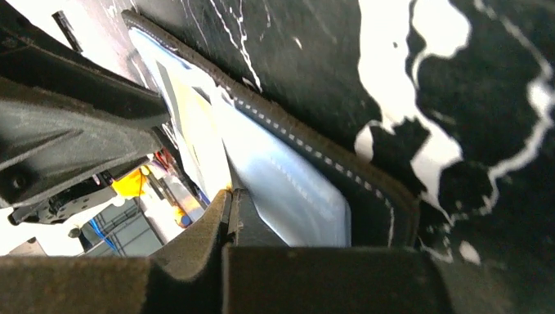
Prompt: Give the 3D distance separating the surface at 101,224 and the surface at 266,127. Report lengths in inches. Roughly is fine. Return JSON.
Response: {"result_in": 111}

Prompt: Tell me how far into the scene the surface at 101,224 sits, measured from the camera. Report lengths in inches. Roughly is fine. Return JSON.
Response: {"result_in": 100}

Prompt: How far into the scene is the surface at 266,127, counting from the camera (inches)? Roughly is fine. Return JSON.
Response: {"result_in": 4}

Prompt: Checking: how far is the surface at 328,211 from the surface at 459,240 (inches)? Roughly is fine. Return JSON.
Response: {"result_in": 1}

